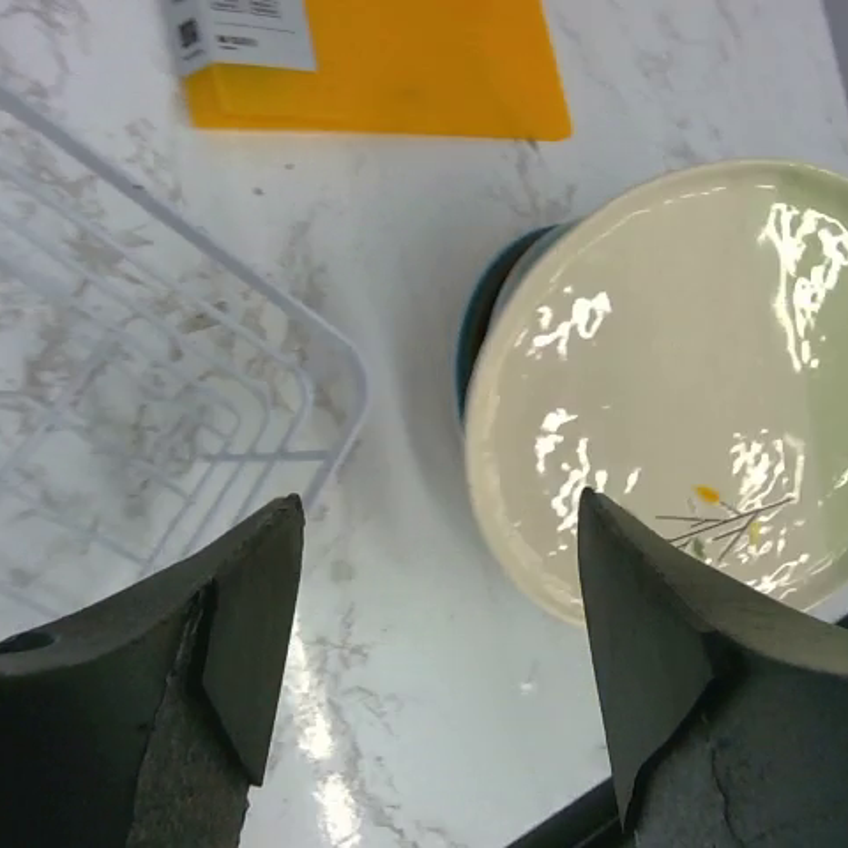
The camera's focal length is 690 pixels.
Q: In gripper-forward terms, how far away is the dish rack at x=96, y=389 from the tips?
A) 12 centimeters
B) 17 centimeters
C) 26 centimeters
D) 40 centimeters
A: A
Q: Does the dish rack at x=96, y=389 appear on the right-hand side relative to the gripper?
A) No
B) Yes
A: A
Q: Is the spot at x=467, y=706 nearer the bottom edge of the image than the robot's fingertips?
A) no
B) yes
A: B
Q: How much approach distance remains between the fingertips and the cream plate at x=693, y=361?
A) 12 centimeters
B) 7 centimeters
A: A
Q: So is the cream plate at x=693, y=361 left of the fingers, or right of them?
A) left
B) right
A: B
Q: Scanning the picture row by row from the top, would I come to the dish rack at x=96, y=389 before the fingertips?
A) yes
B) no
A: A
